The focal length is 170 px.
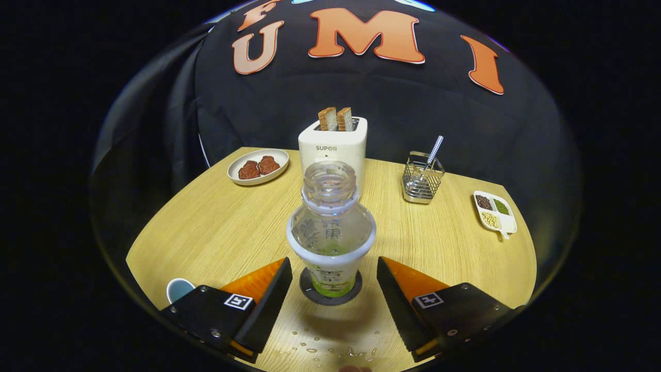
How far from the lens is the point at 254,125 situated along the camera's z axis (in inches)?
24.81

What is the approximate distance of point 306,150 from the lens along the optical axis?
0.28m

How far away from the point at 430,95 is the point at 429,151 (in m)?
0.20

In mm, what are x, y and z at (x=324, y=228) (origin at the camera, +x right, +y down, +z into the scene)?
(-7, 25, 100)

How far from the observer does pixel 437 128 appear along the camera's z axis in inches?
15.56

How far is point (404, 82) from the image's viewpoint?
33.8cm

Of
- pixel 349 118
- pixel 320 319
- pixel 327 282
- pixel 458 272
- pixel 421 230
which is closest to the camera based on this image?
pixel 327 282

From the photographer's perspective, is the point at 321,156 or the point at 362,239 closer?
the point at 362,239

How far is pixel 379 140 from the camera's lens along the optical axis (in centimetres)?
49.2

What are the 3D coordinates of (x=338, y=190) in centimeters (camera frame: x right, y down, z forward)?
(0.2, -0.1, 8.8)

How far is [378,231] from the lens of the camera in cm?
29.2

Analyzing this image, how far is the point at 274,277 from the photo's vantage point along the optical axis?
0.342ft

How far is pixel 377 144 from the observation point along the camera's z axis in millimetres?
503

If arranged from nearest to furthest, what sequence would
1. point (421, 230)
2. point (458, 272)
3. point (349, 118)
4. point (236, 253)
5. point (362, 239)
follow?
point (362, 239) < point (458, 272) < point (236, 253) < point (421, 230) < point (349, 118)

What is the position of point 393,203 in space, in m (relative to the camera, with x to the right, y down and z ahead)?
(0.125, 0.026, 0.352)

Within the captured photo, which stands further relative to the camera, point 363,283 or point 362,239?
point 363,283

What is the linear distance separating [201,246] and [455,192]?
2.059 feet

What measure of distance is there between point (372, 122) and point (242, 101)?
1.887ft

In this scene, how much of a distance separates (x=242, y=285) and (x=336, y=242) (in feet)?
0.25

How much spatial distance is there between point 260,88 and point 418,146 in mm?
626

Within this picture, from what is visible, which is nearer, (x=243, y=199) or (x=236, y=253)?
(x=236, y=253)

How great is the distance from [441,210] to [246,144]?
0.86 meters

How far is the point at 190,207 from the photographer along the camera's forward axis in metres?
0.35
